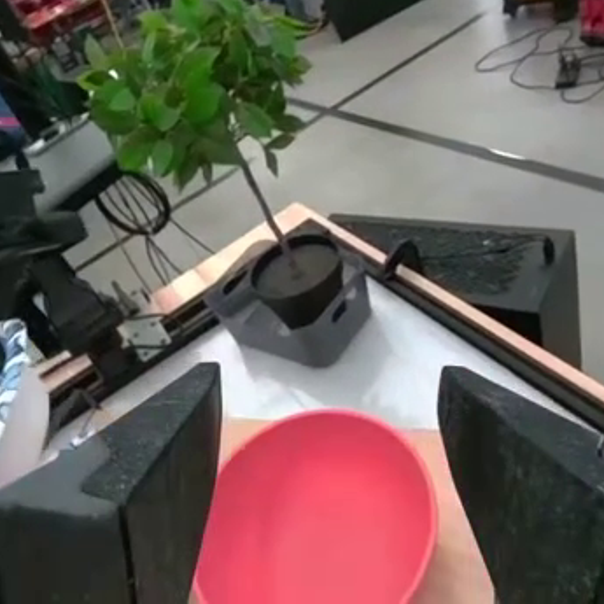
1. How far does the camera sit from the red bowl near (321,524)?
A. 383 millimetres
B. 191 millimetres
A.
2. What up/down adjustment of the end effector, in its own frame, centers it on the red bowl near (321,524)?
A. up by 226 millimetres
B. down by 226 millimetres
B.
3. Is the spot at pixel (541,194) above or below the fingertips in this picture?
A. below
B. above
B.
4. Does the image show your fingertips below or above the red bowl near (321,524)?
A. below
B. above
B.
